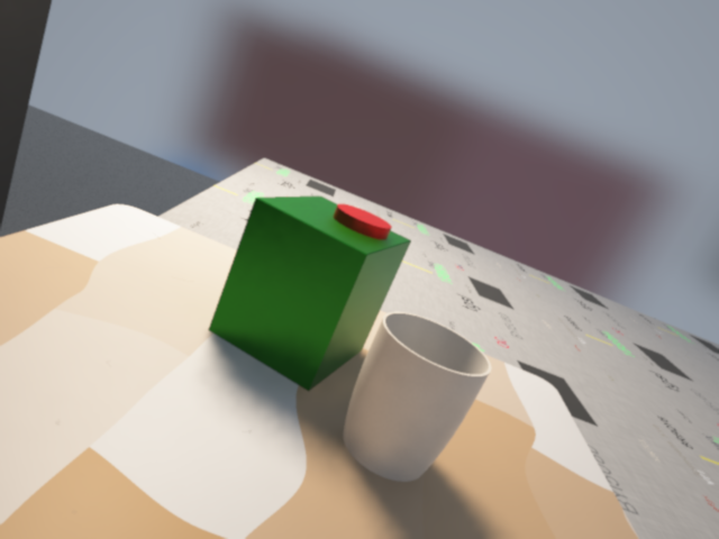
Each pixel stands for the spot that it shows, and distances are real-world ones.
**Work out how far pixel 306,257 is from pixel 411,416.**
84 millimeters.

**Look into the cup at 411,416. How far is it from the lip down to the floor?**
47 millimeters.

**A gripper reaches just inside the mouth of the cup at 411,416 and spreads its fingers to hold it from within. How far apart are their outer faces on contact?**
45 millimeters.

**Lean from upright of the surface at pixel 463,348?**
0 deg.

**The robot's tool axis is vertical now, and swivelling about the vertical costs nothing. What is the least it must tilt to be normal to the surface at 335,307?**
90 deg.

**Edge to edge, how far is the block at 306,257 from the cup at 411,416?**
20 millimeters.

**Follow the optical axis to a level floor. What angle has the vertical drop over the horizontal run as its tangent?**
16 deg.

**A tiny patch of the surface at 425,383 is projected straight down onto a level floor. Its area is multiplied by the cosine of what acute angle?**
90 deg.

